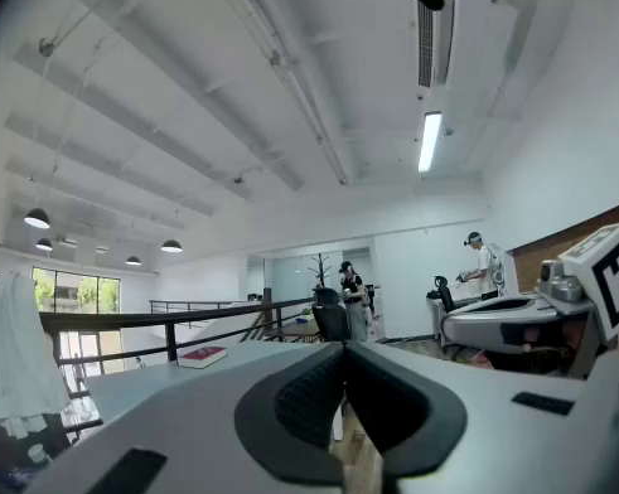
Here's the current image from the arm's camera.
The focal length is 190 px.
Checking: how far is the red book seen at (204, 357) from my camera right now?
0.92 m
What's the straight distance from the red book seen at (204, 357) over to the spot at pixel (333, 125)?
3.13 m
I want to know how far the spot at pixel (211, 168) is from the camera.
3.90 m
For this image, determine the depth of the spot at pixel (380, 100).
2.18 m
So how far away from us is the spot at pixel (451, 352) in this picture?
2.12 m
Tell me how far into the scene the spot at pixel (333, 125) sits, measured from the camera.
2.62 m
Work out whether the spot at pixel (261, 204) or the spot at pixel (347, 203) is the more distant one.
The spot at pixel (261, 204)
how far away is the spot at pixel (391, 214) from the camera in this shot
3.75 m
